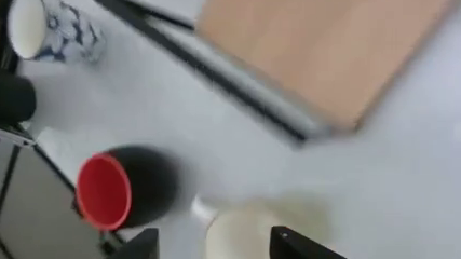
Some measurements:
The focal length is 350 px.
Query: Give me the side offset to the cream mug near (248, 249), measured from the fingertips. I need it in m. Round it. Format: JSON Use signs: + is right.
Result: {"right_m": 0.05}
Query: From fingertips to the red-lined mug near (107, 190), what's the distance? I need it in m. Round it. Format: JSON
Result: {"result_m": 0.33}
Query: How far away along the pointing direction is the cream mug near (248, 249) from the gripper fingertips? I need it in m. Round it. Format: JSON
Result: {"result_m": 0.16}
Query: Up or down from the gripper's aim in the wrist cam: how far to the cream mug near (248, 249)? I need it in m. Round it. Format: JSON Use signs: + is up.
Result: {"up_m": -0.10}
